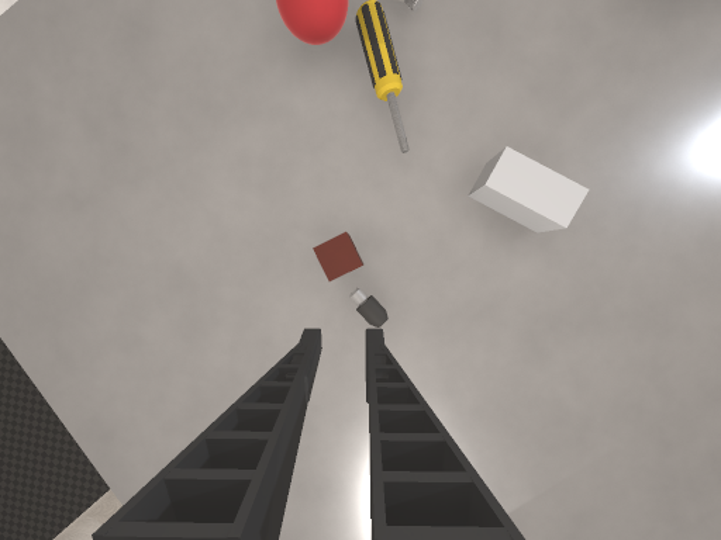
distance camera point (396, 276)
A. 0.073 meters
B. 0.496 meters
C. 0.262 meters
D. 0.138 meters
C. 0.262 meters
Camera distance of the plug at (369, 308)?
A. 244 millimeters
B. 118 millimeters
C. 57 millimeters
A. 244 millimeters
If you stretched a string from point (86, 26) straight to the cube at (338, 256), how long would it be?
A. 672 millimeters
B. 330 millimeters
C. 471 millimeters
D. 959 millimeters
B. 330 millimeters
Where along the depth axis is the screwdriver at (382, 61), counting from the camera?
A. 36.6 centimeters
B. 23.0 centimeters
B. 23.0 centimeters
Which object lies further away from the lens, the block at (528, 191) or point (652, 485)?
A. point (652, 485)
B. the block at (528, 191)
A. point (652, 485)
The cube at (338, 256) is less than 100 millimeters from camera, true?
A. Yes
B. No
B. No
